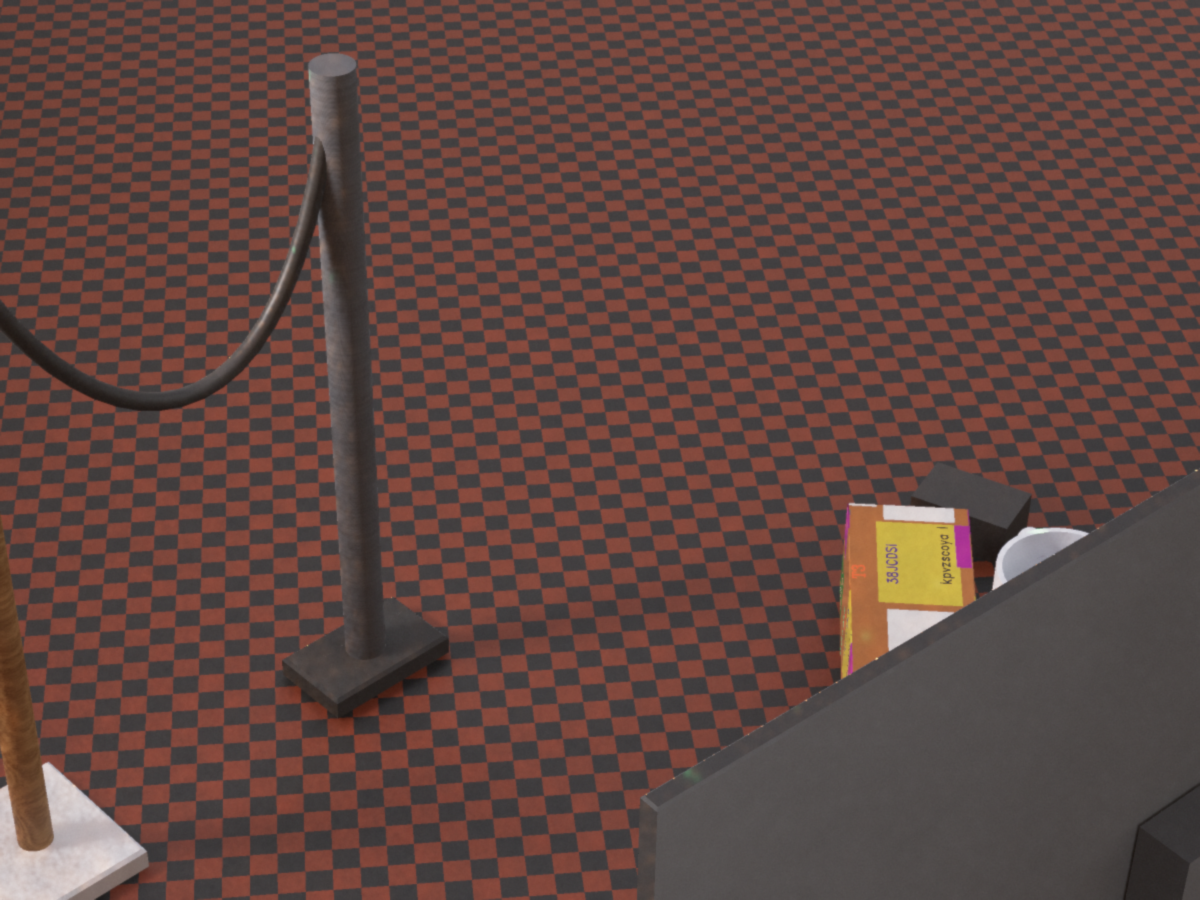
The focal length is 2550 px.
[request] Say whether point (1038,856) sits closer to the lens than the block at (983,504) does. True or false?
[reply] True.
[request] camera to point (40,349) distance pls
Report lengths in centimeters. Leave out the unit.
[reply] 118
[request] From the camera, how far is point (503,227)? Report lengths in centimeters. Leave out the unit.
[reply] 185
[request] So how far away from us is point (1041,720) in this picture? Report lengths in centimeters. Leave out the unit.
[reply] 90
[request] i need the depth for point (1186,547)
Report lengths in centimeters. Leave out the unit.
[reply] 90
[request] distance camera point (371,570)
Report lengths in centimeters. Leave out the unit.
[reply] 142
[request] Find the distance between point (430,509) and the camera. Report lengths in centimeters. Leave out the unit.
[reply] 159
